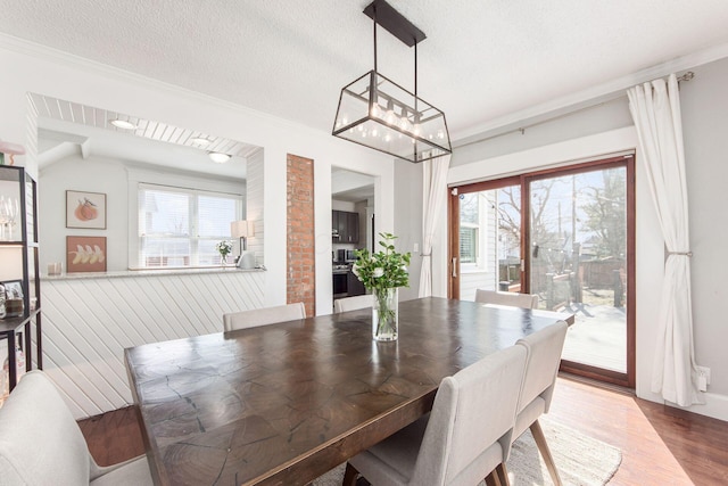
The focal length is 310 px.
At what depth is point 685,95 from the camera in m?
2.40

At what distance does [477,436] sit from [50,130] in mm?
4892

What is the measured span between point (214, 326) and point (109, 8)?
8.01ft

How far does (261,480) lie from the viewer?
2.01 ft

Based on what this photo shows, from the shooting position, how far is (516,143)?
3400 mm

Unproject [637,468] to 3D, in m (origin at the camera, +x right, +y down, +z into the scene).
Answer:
(1.55, 1.27, 1.73)

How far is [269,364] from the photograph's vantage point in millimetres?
1227

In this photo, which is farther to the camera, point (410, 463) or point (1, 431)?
point (410, 463)

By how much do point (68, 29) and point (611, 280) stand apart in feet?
15.5

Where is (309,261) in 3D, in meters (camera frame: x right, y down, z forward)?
(-0.65, 0.22, 3.67)

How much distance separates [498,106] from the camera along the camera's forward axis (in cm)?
317

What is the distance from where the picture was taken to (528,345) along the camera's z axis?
1157mm

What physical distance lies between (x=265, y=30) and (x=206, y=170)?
13.0 ft

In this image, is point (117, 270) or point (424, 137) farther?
point (117, 270)

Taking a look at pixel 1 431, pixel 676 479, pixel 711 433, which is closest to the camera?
pixel 1 431

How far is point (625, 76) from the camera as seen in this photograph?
8.61 ft

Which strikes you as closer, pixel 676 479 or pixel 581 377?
pixel 676 479

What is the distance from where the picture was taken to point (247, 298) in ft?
10.2

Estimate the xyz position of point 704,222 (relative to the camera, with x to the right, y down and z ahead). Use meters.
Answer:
(2.59, -0.16, 2.33)

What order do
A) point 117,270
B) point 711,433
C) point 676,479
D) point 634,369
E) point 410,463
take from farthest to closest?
1. point 117,270
2. point 634,369
3. point 711,433
4. point 676,479
5. point 410,463

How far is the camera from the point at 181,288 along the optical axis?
8.82 feet

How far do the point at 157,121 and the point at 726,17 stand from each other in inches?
165

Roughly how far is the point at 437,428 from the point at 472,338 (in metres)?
0.80
